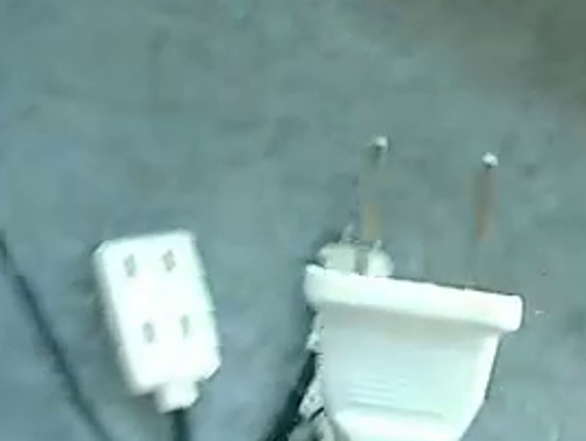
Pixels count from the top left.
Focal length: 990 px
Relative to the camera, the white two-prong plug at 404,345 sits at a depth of 11.3 centimeters.
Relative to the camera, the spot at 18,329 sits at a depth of 33.5 centimeters.
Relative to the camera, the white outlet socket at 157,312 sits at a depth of 32.7 centimeters.
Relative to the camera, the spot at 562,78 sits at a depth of 42.3 centimeters.
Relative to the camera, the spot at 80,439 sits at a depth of 32.9 centimeters.
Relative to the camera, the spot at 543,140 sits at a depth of 41.1 centimeters.
